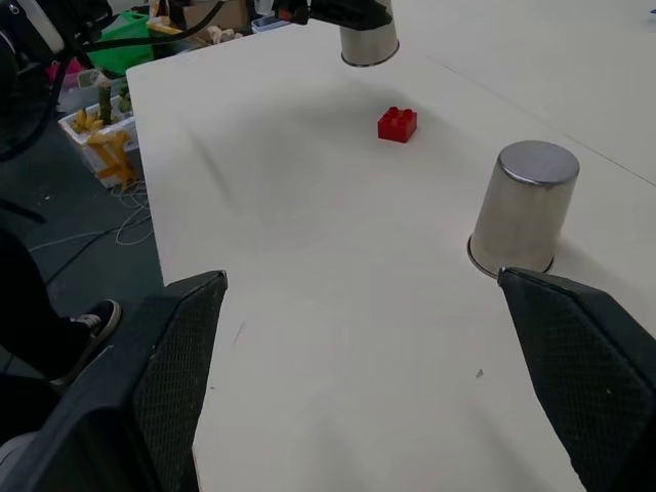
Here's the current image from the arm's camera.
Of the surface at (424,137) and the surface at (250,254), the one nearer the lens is the surface at (250,254).
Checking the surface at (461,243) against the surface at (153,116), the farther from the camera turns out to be the surface at (153,116).
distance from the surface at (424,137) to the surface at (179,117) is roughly 29.1 cm
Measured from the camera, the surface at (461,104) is 43.1 cm away.
